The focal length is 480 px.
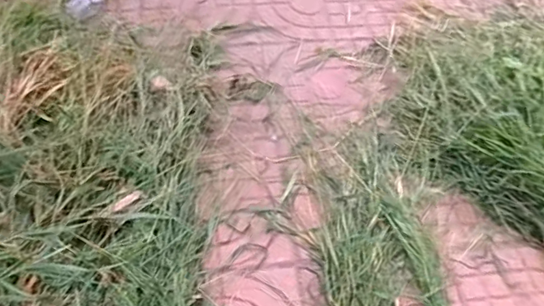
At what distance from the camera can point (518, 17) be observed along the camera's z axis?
135.0 cm

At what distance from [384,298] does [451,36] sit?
72.0cm

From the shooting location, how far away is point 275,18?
134.6cm

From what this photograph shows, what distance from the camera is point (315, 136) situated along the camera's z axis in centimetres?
111.0

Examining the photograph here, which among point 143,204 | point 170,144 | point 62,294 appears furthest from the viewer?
point 170,144

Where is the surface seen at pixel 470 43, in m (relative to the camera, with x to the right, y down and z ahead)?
(0.487, -0.264, 1.223)

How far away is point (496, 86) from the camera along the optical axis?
43.49 inches

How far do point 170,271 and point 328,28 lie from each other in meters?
0.815

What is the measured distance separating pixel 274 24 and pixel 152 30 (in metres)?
0.343

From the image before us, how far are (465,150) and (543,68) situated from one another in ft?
0.817

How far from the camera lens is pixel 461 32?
1268 mm

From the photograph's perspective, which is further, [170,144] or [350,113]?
[350,113]

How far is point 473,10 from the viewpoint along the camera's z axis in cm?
140.8

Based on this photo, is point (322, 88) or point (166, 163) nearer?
point (166, 163)

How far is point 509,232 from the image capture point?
40.17 inches

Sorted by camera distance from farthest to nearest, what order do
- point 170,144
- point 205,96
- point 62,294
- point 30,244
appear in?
point 205,96 → point 170,144 → point 62,294 → point 30,244

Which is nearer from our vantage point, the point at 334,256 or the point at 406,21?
the point at 334,256

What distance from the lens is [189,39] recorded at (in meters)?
1.217

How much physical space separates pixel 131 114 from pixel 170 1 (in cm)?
51.7

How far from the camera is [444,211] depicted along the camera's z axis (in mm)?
1050

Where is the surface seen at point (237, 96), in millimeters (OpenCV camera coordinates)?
(-82, -129, 1125)

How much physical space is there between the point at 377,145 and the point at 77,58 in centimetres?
66.6

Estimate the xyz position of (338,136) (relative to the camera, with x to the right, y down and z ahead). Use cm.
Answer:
(15.2, -3.6, 111.5)
